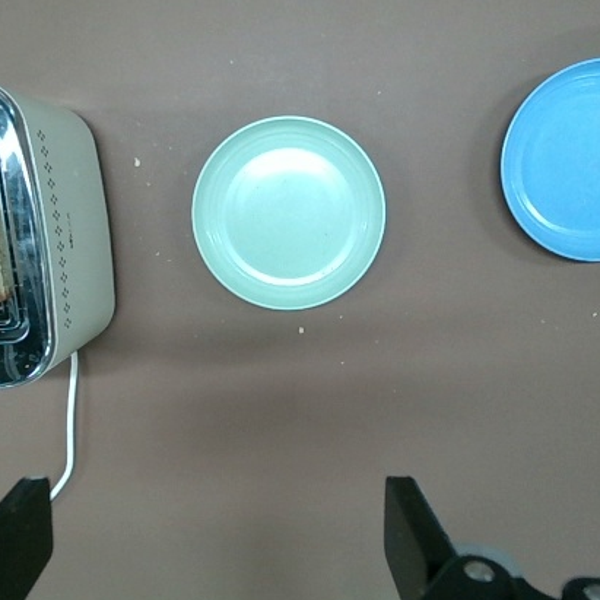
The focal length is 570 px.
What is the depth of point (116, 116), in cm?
60.3
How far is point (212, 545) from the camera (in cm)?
67.2
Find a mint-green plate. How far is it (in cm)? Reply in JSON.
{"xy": [288, 199], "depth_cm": 59.7}
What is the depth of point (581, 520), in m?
0.636
